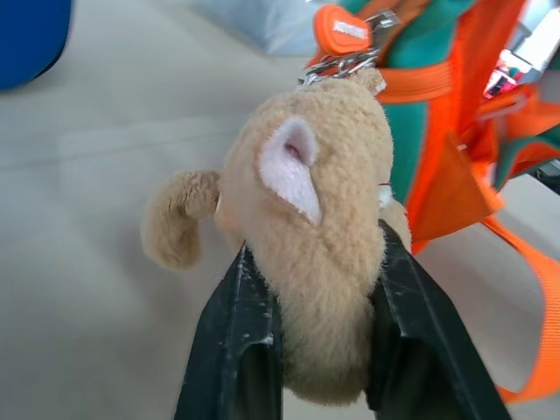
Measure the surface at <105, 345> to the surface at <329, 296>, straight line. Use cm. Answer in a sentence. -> The distance from the surface at <105, 345> to the surface at <329, 296> is 8.6 cm.
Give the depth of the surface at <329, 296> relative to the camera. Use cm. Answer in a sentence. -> In this image, the depth of the surface at <329, 296> is roughly 6.3 cm.
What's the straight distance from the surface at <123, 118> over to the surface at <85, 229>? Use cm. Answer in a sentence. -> The real-world distance between the surface at <123, 118> and the surface at <85, 229> is approximately 9.8 cm.
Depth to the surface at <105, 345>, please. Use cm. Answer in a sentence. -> Relative to the camera, the surface at <105, 345> sits at a depth of 11.1 cm.
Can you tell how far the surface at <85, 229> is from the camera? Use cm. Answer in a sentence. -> The surface at <85, 229> appears at a camera distance of 14.2 cm.
